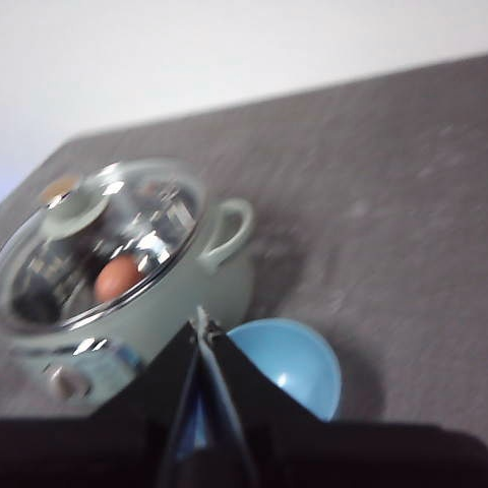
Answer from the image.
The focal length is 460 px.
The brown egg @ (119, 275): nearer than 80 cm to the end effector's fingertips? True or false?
True.
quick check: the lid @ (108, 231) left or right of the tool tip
Easy: left.
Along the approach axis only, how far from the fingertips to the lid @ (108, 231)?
Roughly 0.387 m.
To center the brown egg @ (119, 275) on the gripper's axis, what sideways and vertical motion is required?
It's 0.084 m left and 0.130 m down.
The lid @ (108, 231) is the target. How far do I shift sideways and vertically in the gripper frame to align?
Move the gripper 0.107 m left and 0.108 m down.
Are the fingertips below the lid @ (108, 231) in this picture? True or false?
True.
